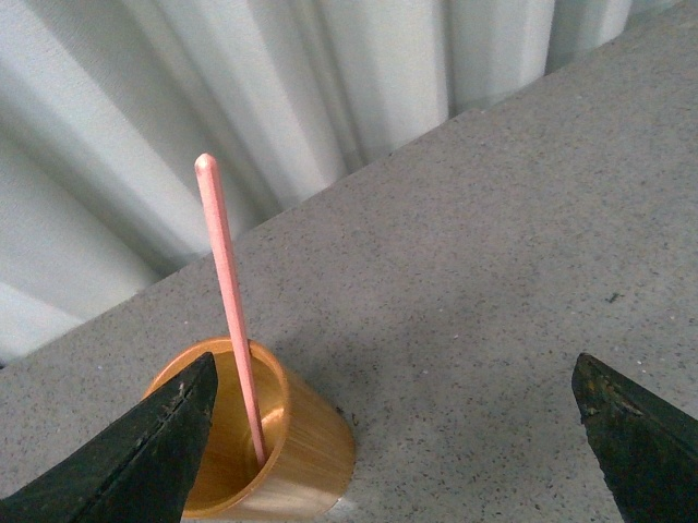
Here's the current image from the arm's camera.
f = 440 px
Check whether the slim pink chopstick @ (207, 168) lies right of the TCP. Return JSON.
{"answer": false}
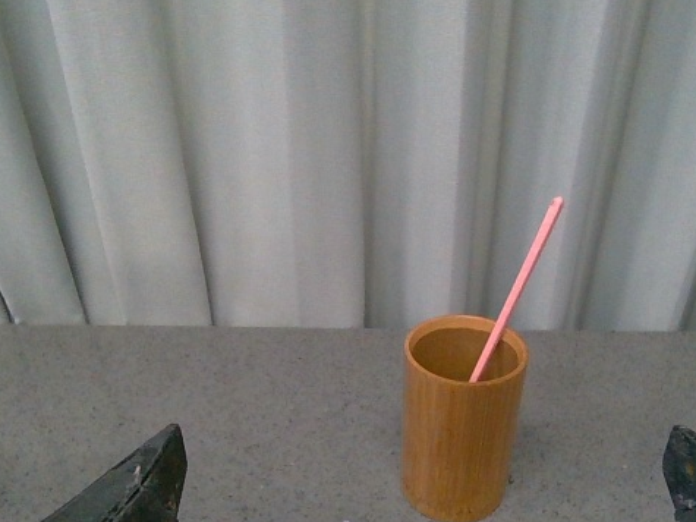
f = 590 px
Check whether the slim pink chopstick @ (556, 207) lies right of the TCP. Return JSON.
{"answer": true}
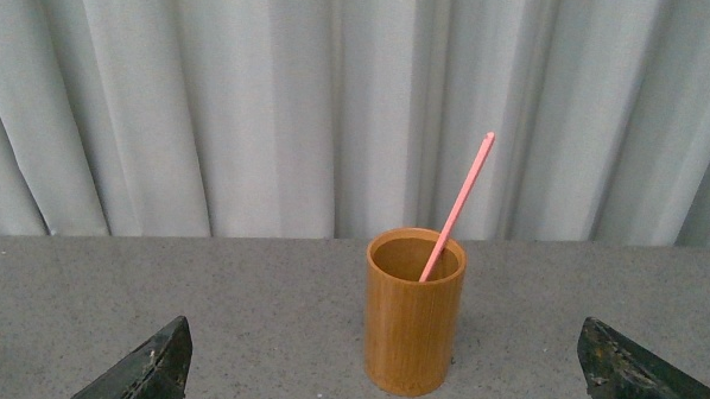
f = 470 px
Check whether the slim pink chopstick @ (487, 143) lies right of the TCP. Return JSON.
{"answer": true}
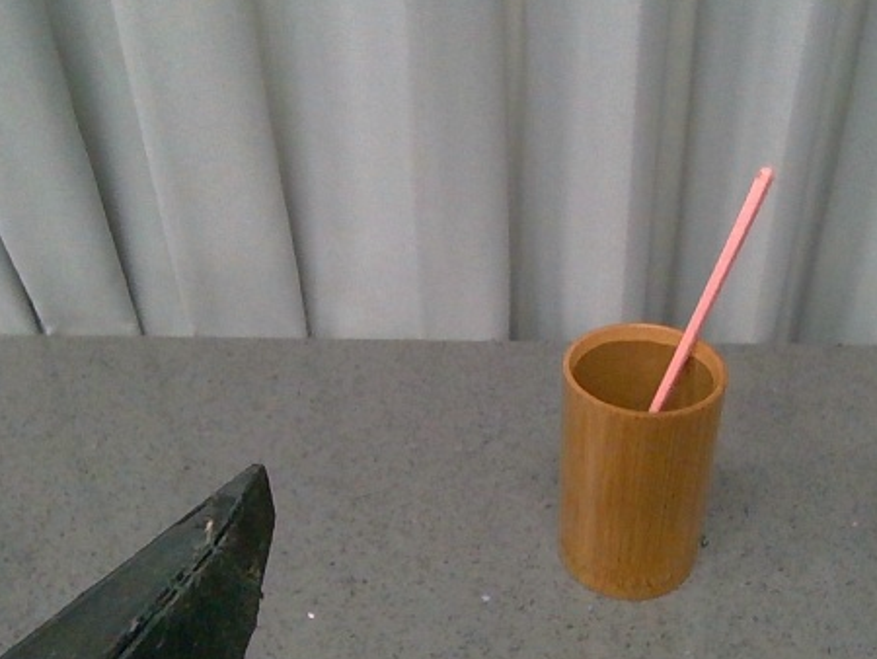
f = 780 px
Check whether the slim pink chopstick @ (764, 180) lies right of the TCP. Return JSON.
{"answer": true}
